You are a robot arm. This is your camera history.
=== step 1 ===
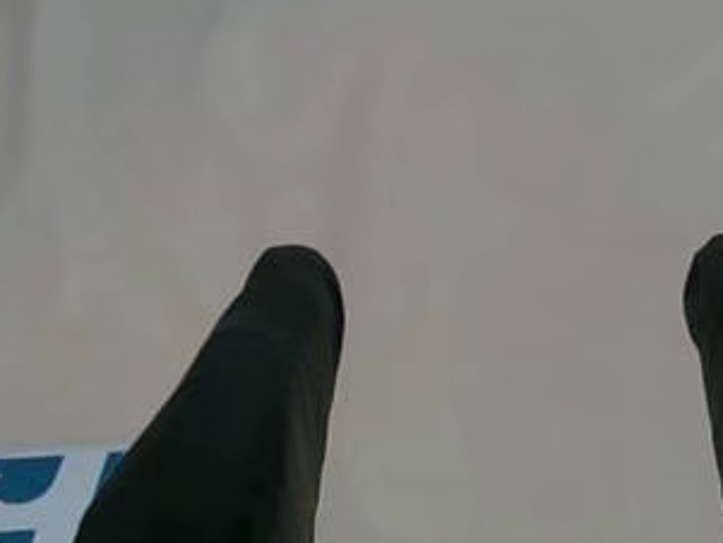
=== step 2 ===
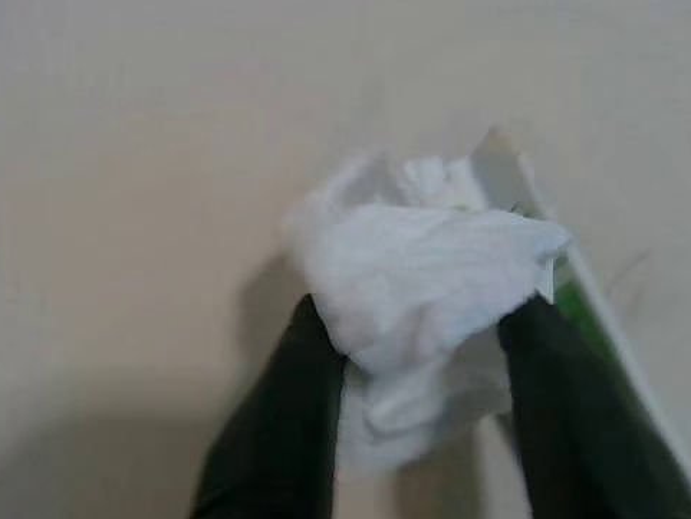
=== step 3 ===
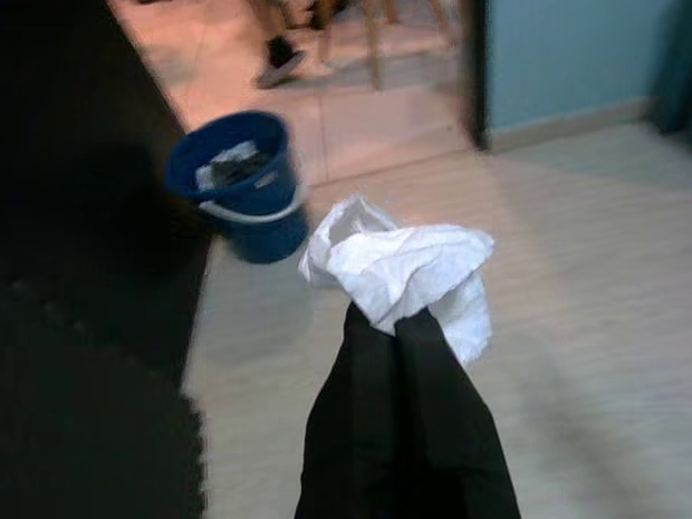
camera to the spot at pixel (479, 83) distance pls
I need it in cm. 107 centimeters.
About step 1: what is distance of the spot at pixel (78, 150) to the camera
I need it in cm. 56 centimeters.
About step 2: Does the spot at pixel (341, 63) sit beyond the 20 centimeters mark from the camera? No.
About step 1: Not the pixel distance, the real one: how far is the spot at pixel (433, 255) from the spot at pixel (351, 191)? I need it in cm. 6 centimeters.
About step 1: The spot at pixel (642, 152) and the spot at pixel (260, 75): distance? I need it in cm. 23 centimeters.
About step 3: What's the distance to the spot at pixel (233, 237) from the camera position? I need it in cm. 107 centimeters.
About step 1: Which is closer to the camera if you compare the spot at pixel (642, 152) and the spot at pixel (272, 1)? The spot at pixel (642, 152).
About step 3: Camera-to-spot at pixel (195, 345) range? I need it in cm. 104 centimeters.
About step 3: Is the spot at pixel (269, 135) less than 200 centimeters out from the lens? Yes.
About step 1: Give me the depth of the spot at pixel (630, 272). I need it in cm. 45 centimeters.
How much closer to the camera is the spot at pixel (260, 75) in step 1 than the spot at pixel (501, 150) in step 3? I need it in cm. 63 centimeters.
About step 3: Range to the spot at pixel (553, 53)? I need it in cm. 101 centimeters.
